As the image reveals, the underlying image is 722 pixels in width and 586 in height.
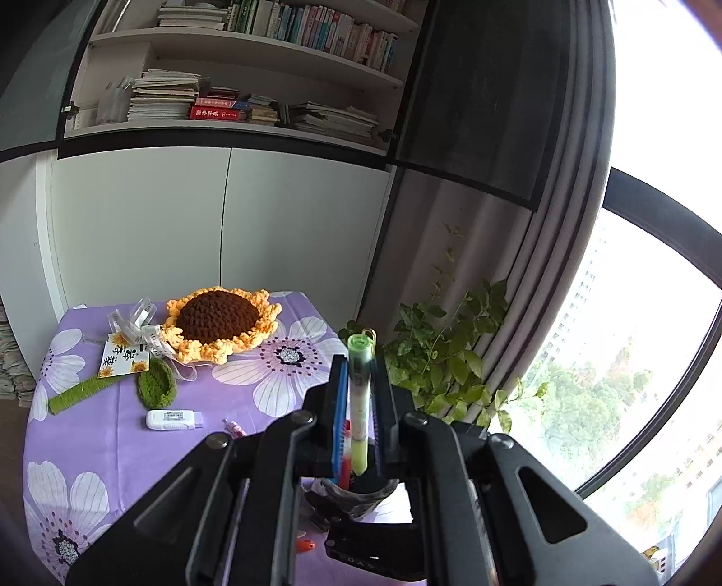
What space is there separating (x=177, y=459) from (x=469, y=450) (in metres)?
0.330

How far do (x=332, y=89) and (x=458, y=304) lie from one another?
0.935m

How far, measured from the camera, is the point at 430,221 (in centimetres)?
86.2

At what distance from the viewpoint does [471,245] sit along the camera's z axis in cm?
73.7

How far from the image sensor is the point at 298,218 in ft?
2.568

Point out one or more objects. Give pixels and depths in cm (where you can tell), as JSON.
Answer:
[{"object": "green crocheted leaf", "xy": [156, 386], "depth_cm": 28.7}, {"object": "green pen", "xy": [359, 401]}, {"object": "potted plant", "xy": [451, 361], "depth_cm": 69.6}, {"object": "crocheted sunflower", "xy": [217, 325], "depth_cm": 36.1}, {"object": "grey pen cup", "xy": [361, 494]}, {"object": "white correction tape", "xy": [174, 419], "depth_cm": 25.7}]

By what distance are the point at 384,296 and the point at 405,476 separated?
1.013 meters

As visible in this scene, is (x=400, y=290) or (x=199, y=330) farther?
(x=400, y=290)

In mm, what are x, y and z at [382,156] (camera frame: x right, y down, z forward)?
(66, -466, 849)

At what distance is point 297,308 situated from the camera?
587 mm

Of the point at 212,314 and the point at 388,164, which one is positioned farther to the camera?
the point at 388,164

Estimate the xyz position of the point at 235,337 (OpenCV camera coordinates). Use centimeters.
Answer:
(-18.7, 6.3, 37.2)

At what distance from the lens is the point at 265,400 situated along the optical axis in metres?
0.356

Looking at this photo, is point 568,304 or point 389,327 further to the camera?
point 389,327

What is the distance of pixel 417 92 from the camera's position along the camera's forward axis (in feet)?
2.435

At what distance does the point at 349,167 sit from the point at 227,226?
1.313 feet

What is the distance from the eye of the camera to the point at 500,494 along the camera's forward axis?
4.7cm

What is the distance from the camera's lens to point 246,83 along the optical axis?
0.702m
